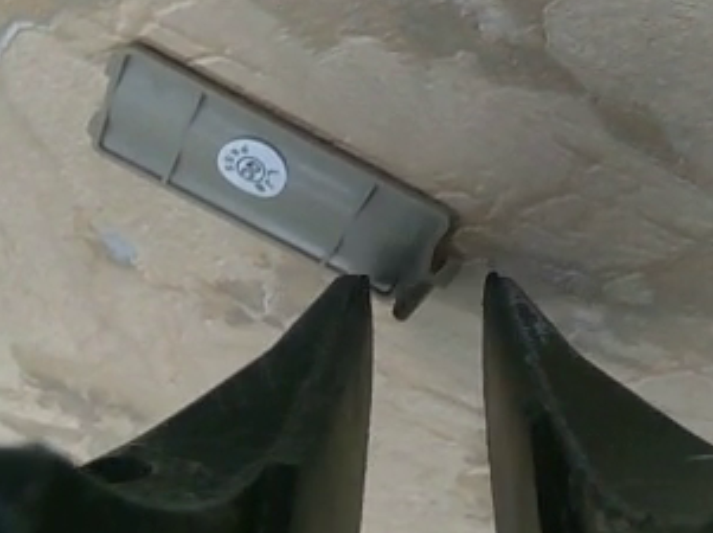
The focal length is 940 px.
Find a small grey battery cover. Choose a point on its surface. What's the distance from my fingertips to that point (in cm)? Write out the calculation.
Where the fingertips would meet: pixel (424, 297), depth ≈ 14.9 cm
Small grey battery cover: pixel (268, 171), depth ≈ 14.7 cm
Forward = object depth - fingertip depth = 14.7 - 14.9 = -0.2 cm
Right of the fingertips ≈ -2.4 cm
Down from the fingertips ≈ -2.0 cm
Total distance = sqrt(forward^2 + right^2 + down^2) = sqrt((-0.2)^2 + (-2.4)^2 + (-2.0)^2) = 3.1 cm
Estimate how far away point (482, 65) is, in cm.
12.7
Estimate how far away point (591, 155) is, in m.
0.132
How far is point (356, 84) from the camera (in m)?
0.134
